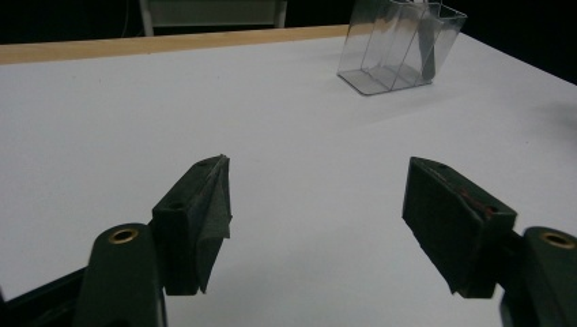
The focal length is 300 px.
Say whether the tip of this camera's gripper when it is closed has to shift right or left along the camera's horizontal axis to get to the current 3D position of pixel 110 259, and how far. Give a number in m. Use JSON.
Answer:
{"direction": "left", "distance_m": 0.046}

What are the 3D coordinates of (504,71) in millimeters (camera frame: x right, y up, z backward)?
(349, 150, -475)

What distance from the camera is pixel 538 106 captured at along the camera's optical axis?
1.299 feet

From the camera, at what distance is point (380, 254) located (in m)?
0.194

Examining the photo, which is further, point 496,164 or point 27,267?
point 496,164

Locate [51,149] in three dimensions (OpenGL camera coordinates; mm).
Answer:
(-176, 11, -217)

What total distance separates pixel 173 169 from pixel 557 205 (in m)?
0.325

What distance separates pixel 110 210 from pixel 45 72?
0.649 feet

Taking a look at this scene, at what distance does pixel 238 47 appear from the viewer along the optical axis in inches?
15.77

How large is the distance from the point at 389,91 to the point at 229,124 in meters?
0.208

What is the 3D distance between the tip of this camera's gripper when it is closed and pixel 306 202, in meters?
0.106

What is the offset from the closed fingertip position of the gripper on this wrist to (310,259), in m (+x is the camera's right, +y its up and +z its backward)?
(0.004, -0.052, -0.071)

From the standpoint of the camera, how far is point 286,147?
0.849ft

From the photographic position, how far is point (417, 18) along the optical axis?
0.982 feet

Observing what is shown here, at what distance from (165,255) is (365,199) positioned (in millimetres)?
180

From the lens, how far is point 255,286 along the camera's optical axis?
16.7cm

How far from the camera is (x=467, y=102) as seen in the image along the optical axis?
0.374 m

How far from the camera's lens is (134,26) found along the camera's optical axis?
60.96 inches

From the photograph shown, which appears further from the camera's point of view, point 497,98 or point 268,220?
point 497,98

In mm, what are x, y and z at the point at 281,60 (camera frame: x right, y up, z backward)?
(-10, 135, -385)

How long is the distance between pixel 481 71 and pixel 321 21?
68.57 inches

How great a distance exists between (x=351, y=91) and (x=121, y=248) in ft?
1.062

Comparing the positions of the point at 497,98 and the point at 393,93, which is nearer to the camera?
the point at 393,93

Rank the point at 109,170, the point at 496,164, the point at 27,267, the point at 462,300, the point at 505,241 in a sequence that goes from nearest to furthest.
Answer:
1. the point at 505,241
2. the point at 27,267
3. the point at 462,300
4. the point at 109,170
5. the point at 496,164

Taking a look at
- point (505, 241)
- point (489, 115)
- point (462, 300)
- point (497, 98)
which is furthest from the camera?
point (497, 98)

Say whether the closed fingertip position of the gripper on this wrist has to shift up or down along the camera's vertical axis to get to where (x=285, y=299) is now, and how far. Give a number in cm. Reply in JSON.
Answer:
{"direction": "down", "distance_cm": 6.8}

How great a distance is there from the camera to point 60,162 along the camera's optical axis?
0.687ft
